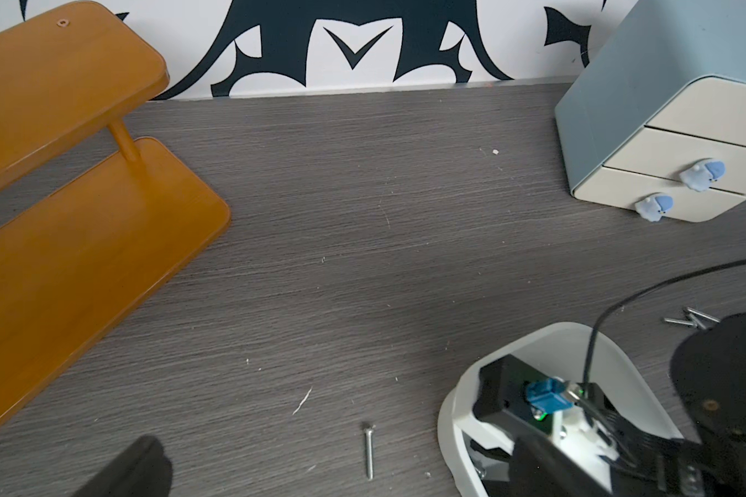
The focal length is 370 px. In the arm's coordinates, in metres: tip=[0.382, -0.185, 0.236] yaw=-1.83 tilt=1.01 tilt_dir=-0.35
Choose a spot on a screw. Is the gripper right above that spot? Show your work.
Screw: at (369, 427)
Spot straight below the gripper: (293, 474)
Gap right in the picture: about 0.061 m
Gap up in the picture: about 0.031 m
Picture right, in the arm's axes = (cos(yaw), sin(yaw)) = (cos(-1.83), sin(-1.83)) = (-0.256, -0.967)
Picture up, in the arm's axes = (-sin(yaw), cos(yaw)) = (0.967, -0.256)
Move = gap right * picture right + gap up * picture up = 0.061 * (-0.256, -0.967) + 0.031 * (0.967, -0.256) = (0.014, -0.067) m
Goal = tip + move = (0.382, -0.185) + (0.014, -0.067) = (0.396, -0.252) m
Distance to move = sqrt(0.014^2 + (-0.067)^2) = 0.068 m
Lined up (within 0.02 m)? 0.068 >= 0.02, so no
